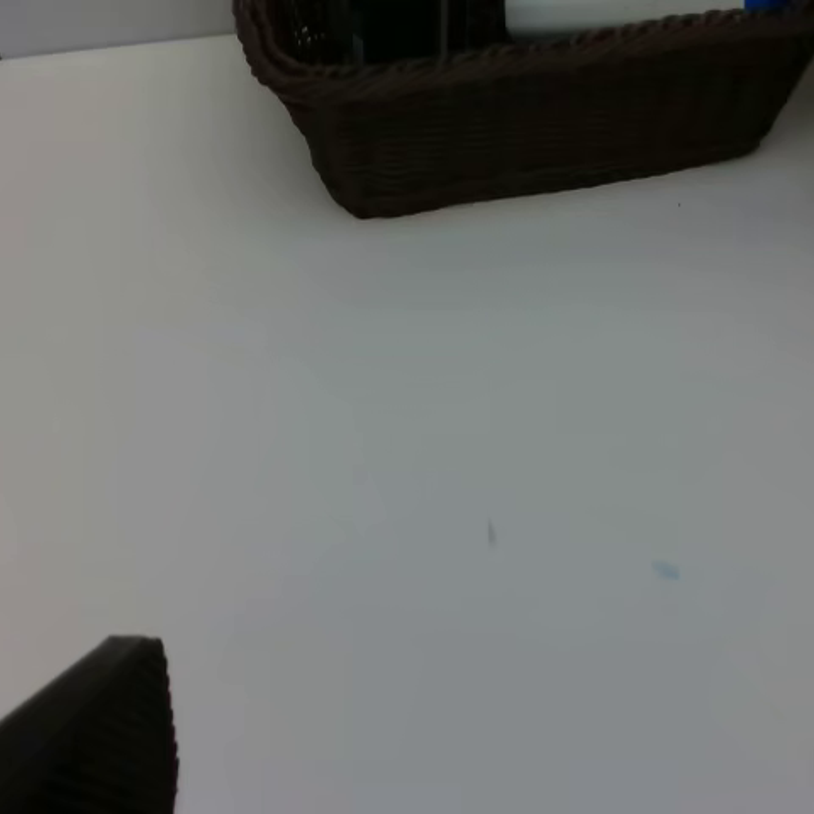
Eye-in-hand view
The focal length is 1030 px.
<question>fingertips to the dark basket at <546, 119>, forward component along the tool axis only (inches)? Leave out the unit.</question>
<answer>16.4</answer>
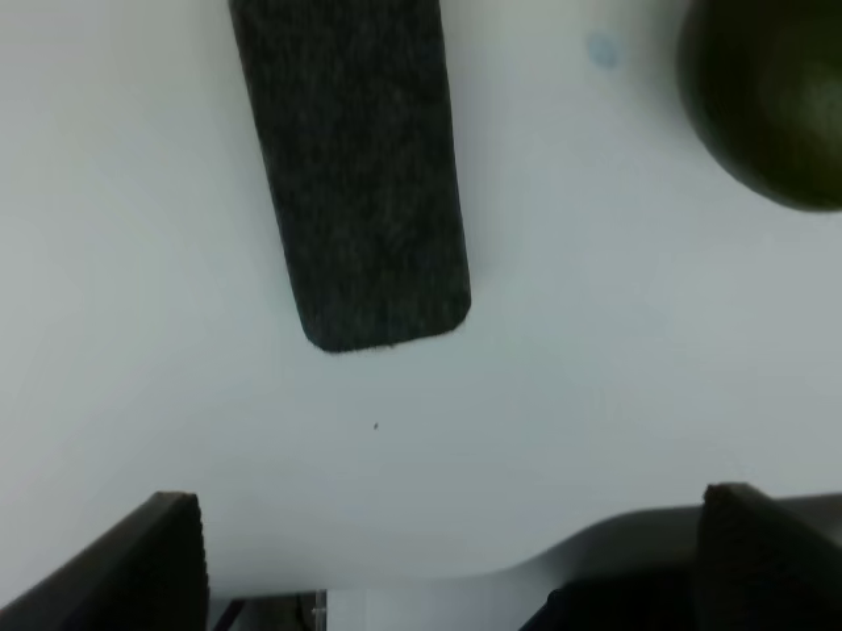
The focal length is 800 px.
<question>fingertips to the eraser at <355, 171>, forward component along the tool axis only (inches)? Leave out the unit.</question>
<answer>4.1</answer>
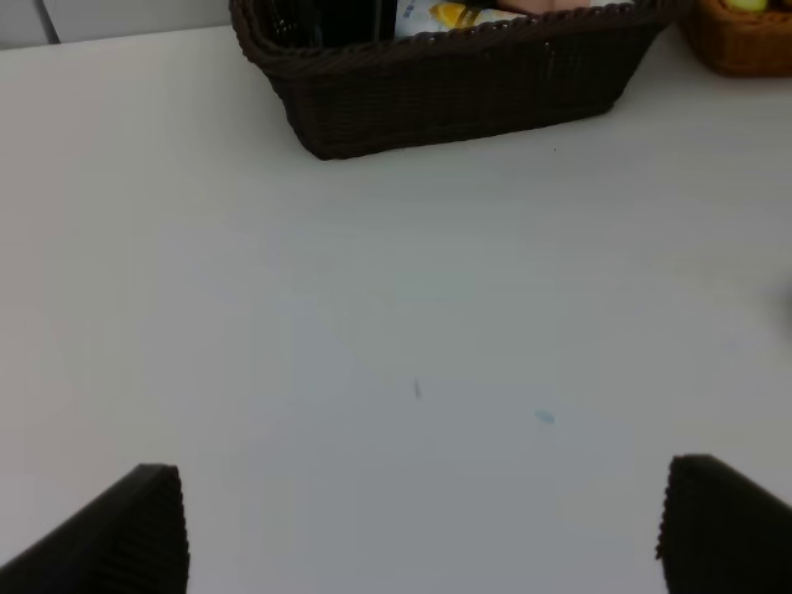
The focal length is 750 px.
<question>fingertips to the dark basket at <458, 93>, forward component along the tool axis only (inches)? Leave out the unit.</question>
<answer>16.5</answer>
